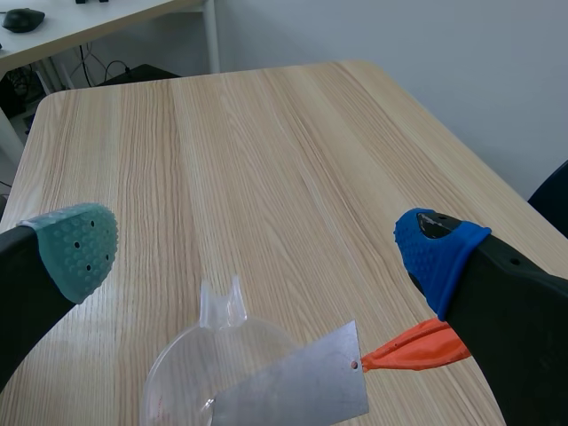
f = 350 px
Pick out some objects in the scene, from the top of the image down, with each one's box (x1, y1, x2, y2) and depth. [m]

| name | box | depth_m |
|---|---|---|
| white desk | [0, 0, 220, 165] | 0.739 |
| black computer mouse | [2, 8, 45, 33] | 0.702 |

